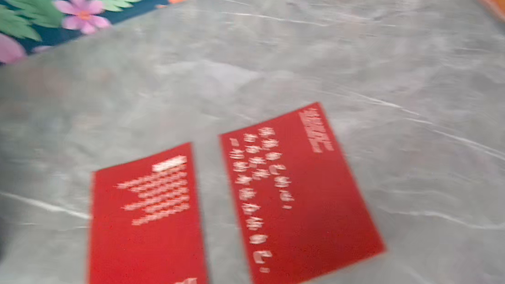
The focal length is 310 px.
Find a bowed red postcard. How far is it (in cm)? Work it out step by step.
Pixel: (302, 213)
Edge pixels: (267, 121), (321, 274)
Span in pixels = √((321 - 267)² + (274 - 121)²) = 162 px
Actual span ≈ 13.9 cm
Depth = focal length · actual span / span in pixels = 310 · 13.9 / 162 = 26.6 cm
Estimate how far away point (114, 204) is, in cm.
29.1
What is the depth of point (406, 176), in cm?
24.6
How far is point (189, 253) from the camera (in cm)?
25.4
